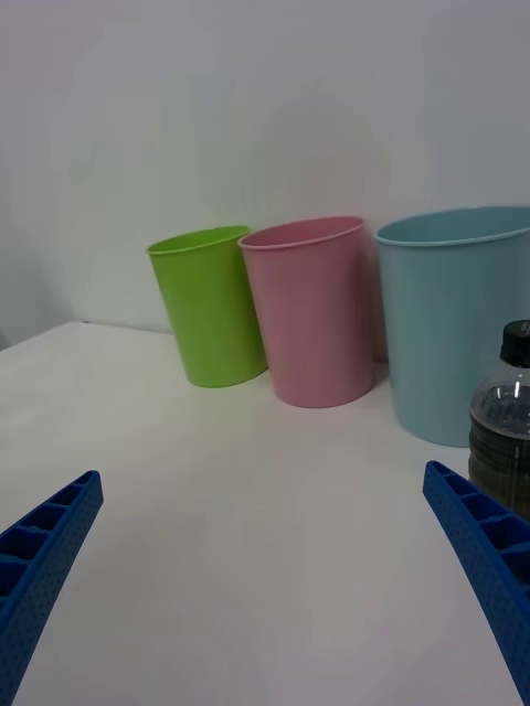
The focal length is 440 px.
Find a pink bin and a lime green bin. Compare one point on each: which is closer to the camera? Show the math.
Pink bin: pixel (309, 295), depth ≈ 51.1 cm
Lime green bin: pixel (204, 290), depth ≈ 61.7 cm
Depths: 51.1 < 61.7
Answer: pink bin
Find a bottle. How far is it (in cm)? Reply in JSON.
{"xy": [499, 439], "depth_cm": 29.4}
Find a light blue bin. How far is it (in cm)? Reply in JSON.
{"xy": [447, 298], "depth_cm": 39.4}
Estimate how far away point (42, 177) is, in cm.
97.7
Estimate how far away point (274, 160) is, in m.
0.622
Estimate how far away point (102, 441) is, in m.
0.603
